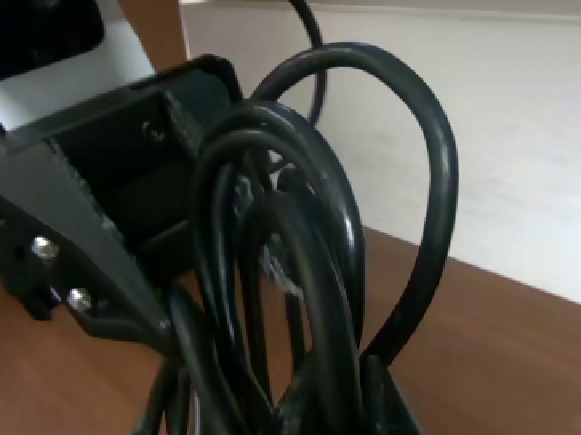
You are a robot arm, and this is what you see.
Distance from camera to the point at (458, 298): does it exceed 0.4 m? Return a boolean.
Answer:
True
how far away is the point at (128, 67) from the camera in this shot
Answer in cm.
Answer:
Approximately 18.8 cm.
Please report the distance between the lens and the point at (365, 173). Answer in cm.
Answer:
Approximately 86.7 cm.
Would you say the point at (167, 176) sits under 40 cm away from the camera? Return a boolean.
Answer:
True
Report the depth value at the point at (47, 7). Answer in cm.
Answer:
Approximately 15.8 cm.
